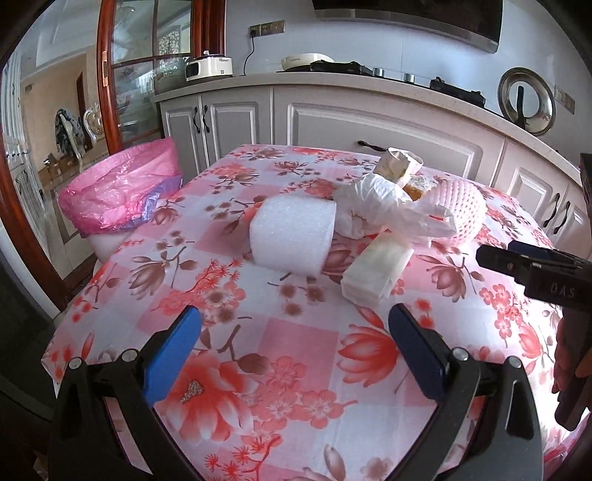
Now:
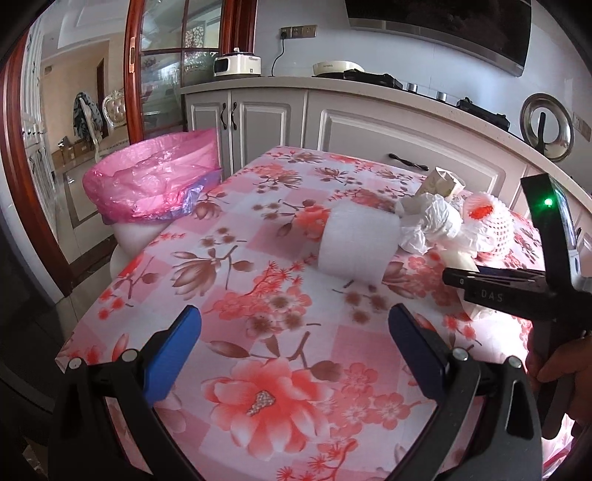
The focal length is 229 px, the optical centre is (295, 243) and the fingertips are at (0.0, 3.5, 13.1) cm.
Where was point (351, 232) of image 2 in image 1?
[278, 224]
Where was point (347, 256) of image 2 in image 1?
[278, 249]
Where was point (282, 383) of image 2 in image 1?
[211, 373]
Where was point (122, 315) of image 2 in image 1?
[90, 316]
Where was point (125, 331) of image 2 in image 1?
[91, 330]
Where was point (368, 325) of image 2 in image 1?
[301, 317]
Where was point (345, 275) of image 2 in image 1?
[280, 267]
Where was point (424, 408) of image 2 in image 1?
[363, 408]
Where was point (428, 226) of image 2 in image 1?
[372, 209]
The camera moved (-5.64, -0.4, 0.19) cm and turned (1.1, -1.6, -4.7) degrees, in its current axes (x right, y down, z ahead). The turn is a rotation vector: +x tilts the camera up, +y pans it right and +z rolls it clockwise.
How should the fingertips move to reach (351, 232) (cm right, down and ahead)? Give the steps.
In image 1: (278, 224)
Lens distortion: small
Corrected for the turn = (278, 224) rotated by (-1.1, 1.6, 4.7) degrees = (286, 227)
Parallax in x = 286 - 351 = -65 px
Pixels from centre = 286 - 295 = -9 px
Depth = (focal length * move right - pixels from centre * move ahead) / parallax = (229 * (-5.64) - (-9) * 0.19) / (-65) = (-1291.56 - (-1.71)) / (-65) = -1289.85 / (-65) = 19.8 cm
Right of the camera = (x - centre x) * depth / focal length = (351 - 295) * 19.8 / 229 = 4.8 cm
Down from the camera = (y - centre y) * depth / focal length = (232 - 243) * 19.8 / 229 = -1.0 cm
Offset = (right, down, depth) - fingertips = (4.8, -1.0, 19.8) - (0.0, 3.5, 13.1) = (4.8, -4.5, 6.7) cm
Would the fingertips close on that exact spot? no
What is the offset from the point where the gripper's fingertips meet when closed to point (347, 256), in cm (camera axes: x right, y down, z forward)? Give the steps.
In image 1: (278, 249)
Lens distortion: small
Corrected for the turn = (278, 249) rotated by (-1.1, 1.6, 4.7) degrees = (284, 252)
Parallax in x = 284 - 347 = -63 px
Pixels from centre = 284 - 295 = -11 px
Depth = (focal length * move right - pixels from centre * move ahead) / parallax = (229 * (-5.64) - (-11) * 0.19) / (-63) = (-1291.56 - (-2.09)) / (-63) = -1289.47 / (-63) = 20.5 cm
Right of the camera = (x - centre x) * depth / focal length = (347 - 295) * 20.5 / 229 = 4.7 cm
Down from the camera = (y - centre y) * depth / focal length = (256 - 243) * 20.5 / 229 = 1.2 cm
Offset = (right, down, depth) - fingertips = (4.7, 1.2, 20.5) - (0.0, 3.5, 13.1) = (4.7, -2.3, 7.4) cm
Would the fingertips close on that exact spot? no
